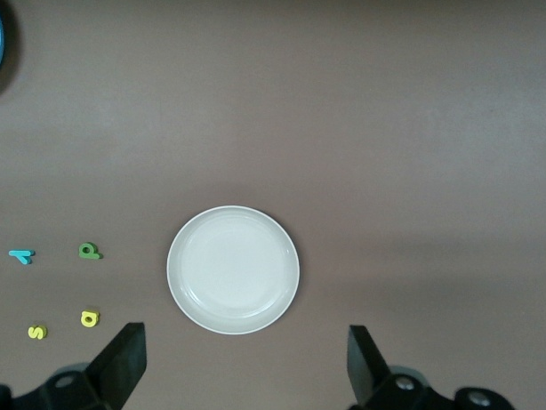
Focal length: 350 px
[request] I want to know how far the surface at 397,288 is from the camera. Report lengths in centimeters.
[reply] 53.1 cm.
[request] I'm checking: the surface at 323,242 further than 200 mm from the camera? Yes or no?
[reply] Yes.
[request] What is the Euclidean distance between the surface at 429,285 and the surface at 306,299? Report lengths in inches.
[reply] 7.5 in.
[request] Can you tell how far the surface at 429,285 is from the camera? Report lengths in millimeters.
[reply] 530 mm.
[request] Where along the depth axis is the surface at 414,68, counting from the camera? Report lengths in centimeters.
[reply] 49.9 cm.
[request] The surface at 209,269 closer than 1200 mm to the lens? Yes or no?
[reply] Yes.
